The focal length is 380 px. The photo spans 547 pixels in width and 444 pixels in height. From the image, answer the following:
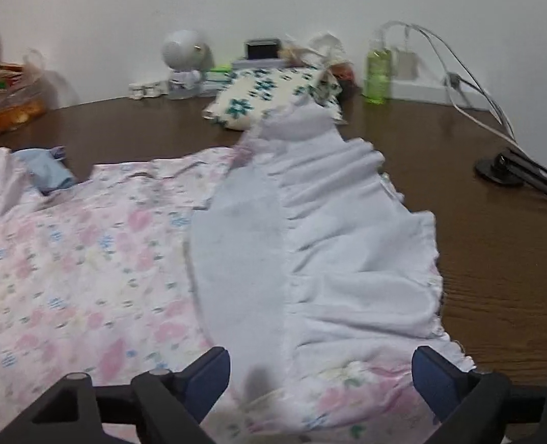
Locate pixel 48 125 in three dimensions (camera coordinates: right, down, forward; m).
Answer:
(-0.490, -0.217, 0.698)

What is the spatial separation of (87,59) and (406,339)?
89.8cm

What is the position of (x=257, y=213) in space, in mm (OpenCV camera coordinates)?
(-13, -7, 304)

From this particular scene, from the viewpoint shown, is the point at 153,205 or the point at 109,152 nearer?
the point at 153,205

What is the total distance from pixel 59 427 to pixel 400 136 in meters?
0.46

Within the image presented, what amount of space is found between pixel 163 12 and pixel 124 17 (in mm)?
101

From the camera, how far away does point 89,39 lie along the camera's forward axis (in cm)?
73.4

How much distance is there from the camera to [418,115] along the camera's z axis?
1.704ft

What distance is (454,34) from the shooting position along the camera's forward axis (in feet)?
1.80

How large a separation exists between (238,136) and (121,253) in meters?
0.25

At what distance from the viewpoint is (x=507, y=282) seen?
0.743ft

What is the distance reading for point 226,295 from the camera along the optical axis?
235 mm

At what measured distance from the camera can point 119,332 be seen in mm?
216

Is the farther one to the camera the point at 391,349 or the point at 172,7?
the point at 172,7

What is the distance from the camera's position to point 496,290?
22.1 centimetres

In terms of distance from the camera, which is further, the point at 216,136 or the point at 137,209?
the point at 216,136

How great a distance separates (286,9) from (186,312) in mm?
591

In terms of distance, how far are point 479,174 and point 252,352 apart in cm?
30.5

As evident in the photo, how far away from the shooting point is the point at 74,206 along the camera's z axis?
0.35m

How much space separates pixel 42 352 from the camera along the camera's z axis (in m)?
0.21

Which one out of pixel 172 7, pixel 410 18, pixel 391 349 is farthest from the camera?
pixel 172 7

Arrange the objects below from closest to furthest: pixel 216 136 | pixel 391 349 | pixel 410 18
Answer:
1. pixel 391 349
2. pixel 216 136
3. pixel 410 18

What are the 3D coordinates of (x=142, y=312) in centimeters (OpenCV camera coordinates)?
(-8.6, 5.6, 23.0)
